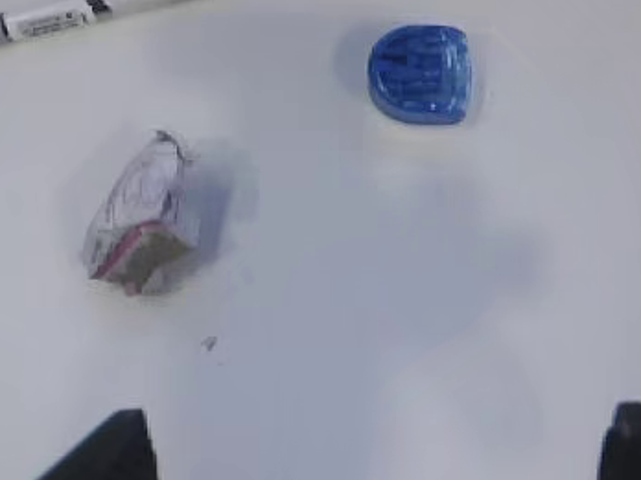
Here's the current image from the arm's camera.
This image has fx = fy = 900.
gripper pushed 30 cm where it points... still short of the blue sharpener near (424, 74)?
No

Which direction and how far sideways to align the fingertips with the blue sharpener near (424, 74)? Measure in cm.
2.4 to the right

